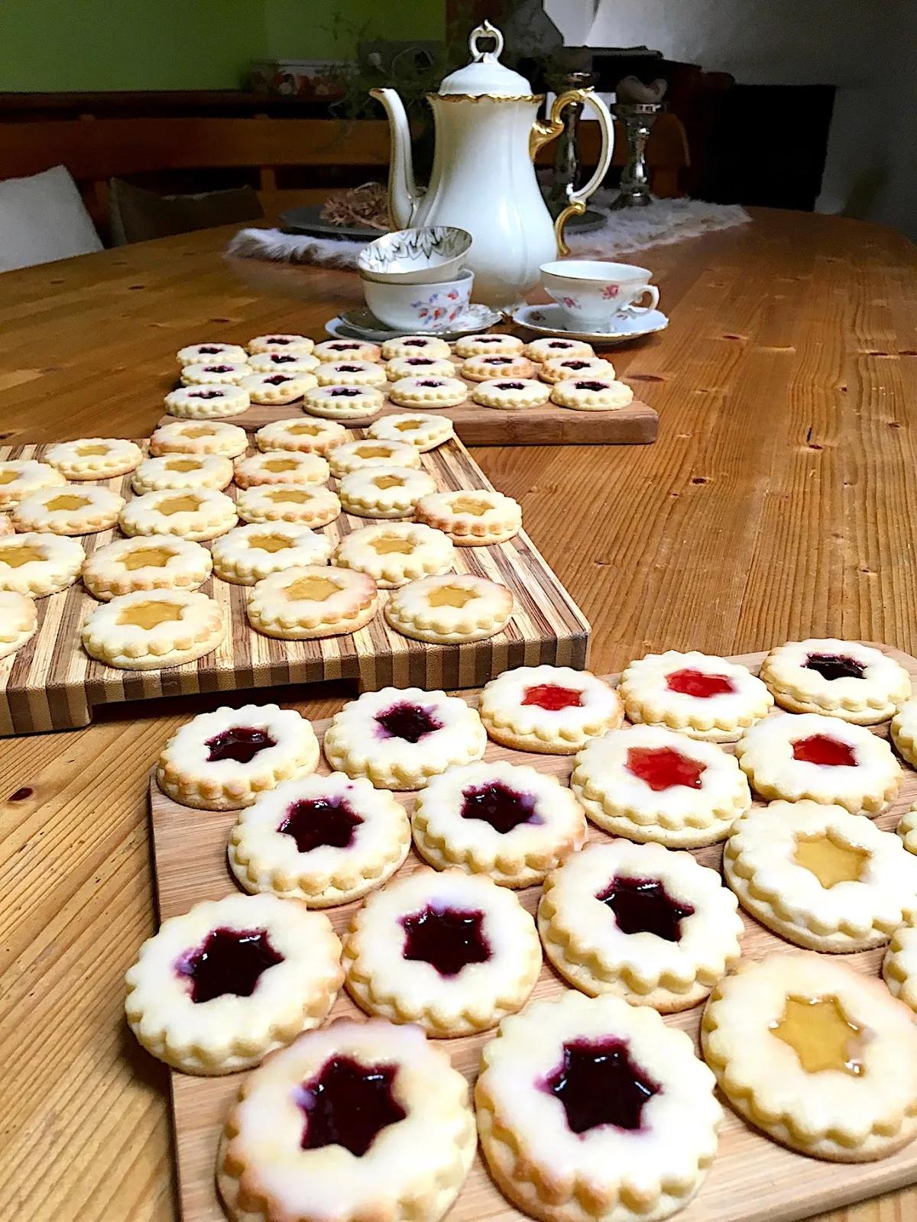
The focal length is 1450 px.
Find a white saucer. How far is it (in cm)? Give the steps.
Position in the image: (560, 325)
Opposite edges: (510, 317), (665, 328)
Size in pixels = √((665 − 510)² + (328 − 317)²) = 155 px
True size ≈ 14.2 cm
Depth = focal length × true size / size in pixels = 1450 × 14.2 / 155 = 132.8 cm
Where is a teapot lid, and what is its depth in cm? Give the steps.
Position in the image: (486, 70)
Opposite edges: (468, 36), (513, 97)
Size in pixels = √((513 − 468)² + (97 − 36)²) = 76 px
True size ≈ 6.7 cm
Depth = focal length × true size / size in pixels = 1450 × 6.7 / 76 = 127.8 cm
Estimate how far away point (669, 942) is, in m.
0.703
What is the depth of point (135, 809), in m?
0.775
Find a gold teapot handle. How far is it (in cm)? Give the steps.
Position in the image: (554, 131)
Opposite edges: (568, 253), (578, 89)
Size in pixels = √((578 − 568)² + (253 − 89)²) = 164 px
True size ≈ 15.1 cm
Depth = focal length × true size / size in pixels = 1450 × 15.1 / 164 = 133.5 cm
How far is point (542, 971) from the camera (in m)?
0.705
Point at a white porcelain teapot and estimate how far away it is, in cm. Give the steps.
Position in the image: (490, 170)
Opposite edges: (471, 33), (513, 305)
Size in pixels = √((513 − 471)² + (305 − 33)²) = 275 px
True size ≈ 25.3 cm
Depth = focal length × true size / size in pixels = 1450 × 25.3 / 275 = 133.4 cm
